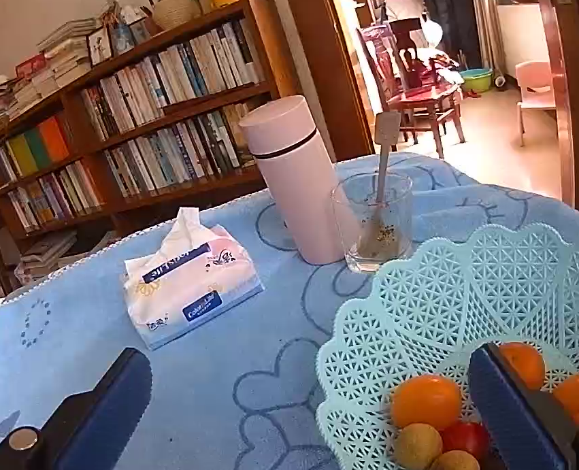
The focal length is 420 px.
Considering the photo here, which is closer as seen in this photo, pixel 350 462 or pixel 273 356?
pixel 350 462

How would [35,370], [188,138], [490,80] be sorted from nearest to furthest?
[35,370]
[188,138]
[490,80]

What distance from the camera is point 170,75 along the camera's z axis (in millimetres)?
1296

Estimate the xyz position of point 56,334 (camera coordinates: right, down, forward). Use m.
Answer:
(-0.275, 0.116, 0.430)

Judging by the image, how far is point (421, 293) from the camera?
28.1cm

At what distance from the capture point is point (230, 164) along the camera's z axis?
4.603 ft

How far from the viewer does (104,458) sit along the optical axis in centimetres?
8.0

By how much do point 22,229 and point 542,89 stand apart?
10.793ft

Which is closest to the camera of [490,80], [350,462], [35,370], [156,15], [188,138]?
[350,462]

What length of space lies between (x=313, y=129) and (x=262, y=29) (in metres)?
0.89

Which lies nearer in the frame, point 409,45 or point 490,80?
point 409,45

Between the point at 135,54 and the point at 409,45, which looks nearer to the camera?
the point at 135,54

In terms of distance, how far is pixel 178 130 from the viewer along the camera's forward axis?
1.39m

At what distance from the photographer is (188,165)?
4.763ft

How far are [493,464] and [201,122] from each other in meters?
1.35

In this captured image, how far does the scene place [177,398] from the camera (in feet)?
1.00

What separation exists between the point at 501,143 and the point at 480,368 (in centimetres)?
285.0

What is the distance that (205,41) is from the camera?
1.21m

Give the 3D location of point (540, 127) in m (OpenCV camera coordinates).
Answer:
(1.795, -0.776, 2.554)

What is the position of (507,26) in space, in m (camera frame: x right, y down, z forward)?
(2.144, -2.083, 3.376)

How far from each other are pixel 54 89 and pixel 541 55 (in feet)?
11.62

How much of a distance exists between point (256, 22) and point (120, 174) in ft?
2.72

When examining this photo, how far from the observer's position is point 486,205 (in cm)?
38.9
